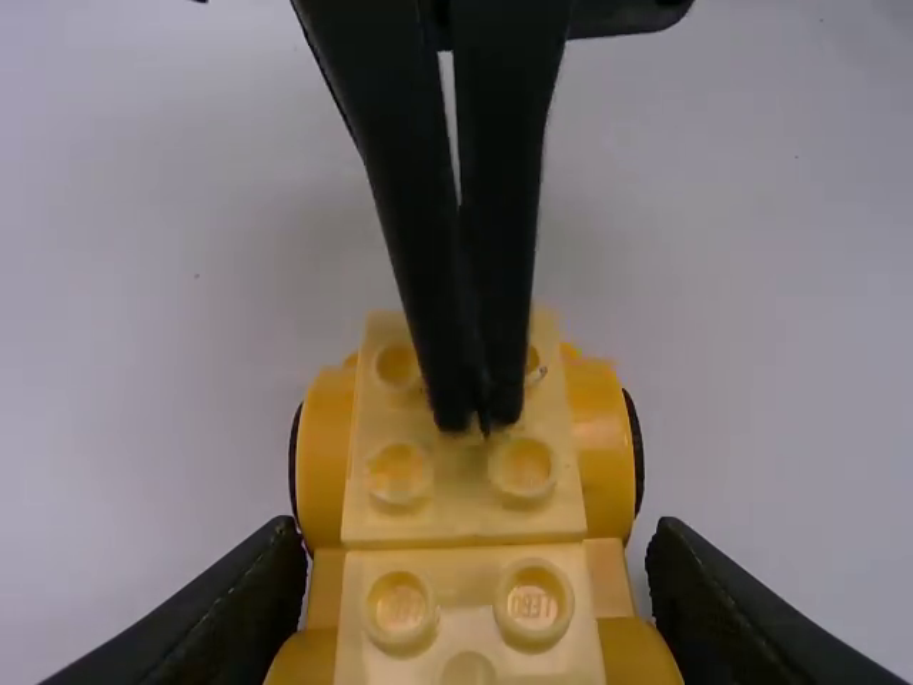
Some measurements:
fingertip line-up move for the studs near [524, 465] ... 0.007 metres to the right and 0.023 metres up
